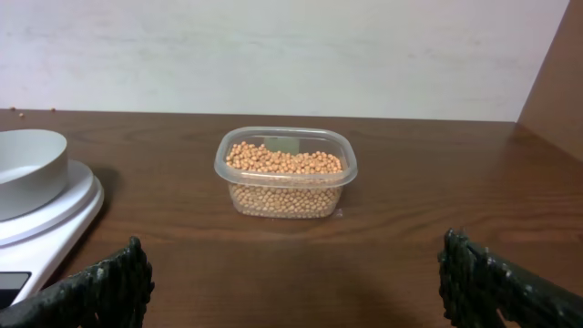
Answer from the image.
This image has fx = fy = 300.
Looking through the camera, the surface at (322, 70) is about 57.7 centimeters away.
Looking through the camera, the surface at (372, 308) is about 25.9 centimeters away.
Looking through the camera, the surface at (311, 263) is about 29.8 centimeters away.
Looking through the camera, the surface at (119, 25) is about 51.2 centimeters away.
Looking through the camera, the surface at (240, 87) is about 58.4 centimeters away.
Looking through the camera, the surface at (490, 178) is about 45.2 centimeters away.
